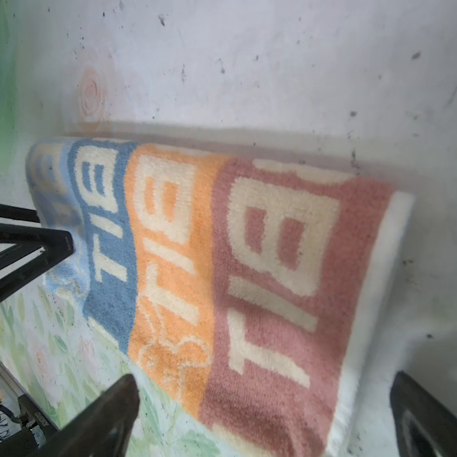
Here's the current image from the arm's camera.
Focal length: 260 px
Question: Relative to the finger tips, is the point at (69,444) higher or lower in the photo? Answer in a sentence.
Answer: The point at (69,444) is lower in the photo.

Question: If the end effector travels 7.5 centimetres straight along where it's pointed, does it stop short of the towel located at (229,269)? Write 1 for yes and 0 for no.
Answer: 0

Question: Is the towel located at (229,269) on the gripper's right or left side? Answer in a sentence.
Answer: Relative to my fingers, the towel located at (229,269) is on my left.

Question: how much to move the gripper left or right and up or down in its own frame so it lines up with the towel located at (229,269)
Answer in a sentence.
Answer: The alignment correction needed for the towel located at (229,269) in gripper coordinates is 1.4 centimetres to the left and 2.7 centimetres up.

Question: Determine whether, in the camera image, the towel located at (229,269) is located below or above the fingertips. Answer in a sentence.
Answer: The towel located at (229,269) appears above the fingertips in the camera image.

